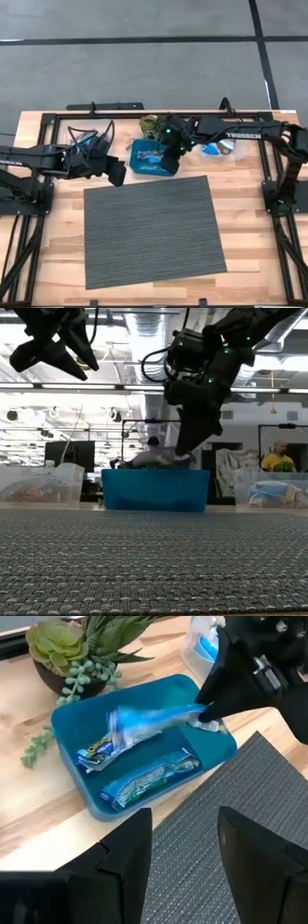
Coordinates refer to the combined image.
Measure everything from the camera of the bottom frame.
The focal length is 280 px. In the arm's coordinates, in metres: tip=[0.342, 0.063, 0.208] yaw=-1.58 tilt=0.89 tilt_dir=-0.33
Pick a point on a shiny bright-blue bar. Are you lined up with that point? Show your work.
Shiny bright-blue bar: at (144, 721)
Going straight down, the gripper lands at: (99, 881)
Error right in the image: about 0.013 m
Error up in the image: about 0.137 m
Image right, in the arm's axes = (cos(yaw), sin(yaw)) = (cos(-1.58), sin(-1.58)) = (-0.009, -1.000)
Image up, in the arm's axes = (-sin(yaw), cos(yaw)) = (1.000, -0.009)
Move = error right * image right + error up * image up = 0.013 * (-0.009, -1.000) + 0.137 * (1.000, -0.009) = (0.137, -0.014) m
Goal = tip + move = (0.342, 0.063) + (0.137, -0.014) = (0.479, 0.049) m
Distance to move = sqrt(0.137^2 + (-0.014)^2) = 0.138 m
Lined up (within 0.02 m)? 0.138 >= 0.02, so no
